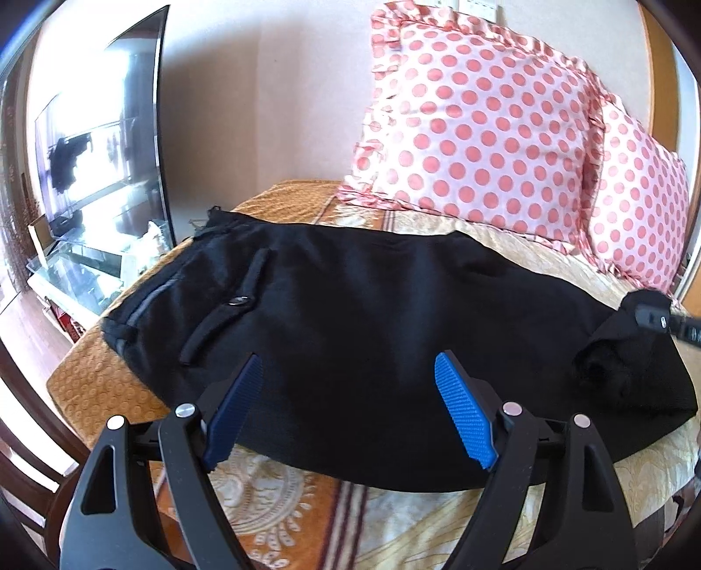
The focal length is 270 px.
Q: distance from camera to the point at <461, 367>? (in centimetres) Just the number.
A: 9.8
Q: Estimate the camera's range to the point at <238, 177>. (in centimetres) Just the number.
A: 62.8
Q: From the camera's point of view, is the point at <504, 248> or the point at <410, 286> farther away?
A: point at <504, 248>
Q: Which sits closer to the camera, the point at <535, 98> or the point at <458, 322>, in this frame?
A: point at <458, 322>
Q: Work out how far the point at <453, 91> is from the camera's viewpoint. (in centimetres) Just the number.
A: 34.5
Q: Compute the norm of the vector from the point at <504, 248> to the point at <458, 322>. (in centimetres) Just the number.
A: 24.3
